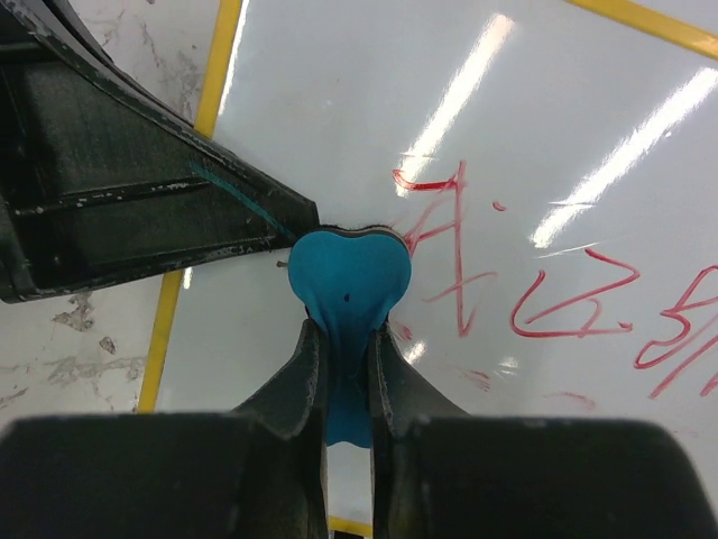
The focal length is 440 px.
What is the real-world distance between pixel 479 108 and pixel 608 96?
0.158 feet

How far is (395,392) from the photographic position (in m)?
0.087

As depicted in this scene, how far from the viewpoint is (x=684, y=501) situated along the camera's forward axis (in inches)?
1.21

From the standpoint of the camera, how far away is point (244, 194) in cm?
13.8

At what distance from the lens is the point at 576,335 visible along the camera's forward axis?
18.1 cm

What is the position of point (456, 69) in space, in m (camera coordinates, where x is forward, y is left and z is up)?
(0.146, -0.033, 0.067)

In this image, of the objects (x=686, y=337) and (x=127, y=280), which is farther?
(x=686, y=337)

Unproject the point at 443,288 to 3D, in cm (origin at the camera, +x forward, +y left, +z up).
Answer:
(17.0, -3.4, -0.7)

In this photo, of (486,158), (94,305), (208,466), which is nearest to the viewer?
(208,466)

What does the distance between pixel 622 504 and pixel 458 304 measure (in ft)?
0.475

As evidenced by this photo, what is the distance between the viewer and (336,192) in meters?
0.154

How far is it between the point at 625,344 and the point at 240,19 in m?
0.192

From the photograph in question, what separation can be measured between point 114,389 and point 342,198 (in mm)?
145

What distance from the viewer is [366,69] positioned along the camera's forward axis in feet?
0.468

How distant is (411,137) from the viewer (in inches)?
5.93

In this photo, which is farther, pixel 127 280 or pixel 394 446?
pixel 127 280

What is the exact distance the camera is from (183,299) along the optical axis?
0.171 metres

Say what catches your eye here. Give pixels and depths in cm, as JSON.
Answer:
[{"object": "blue eraser", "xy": [349, 280], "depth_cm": 12.7}, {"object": "red writing", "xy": [561, 304], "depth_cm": 17.6}]
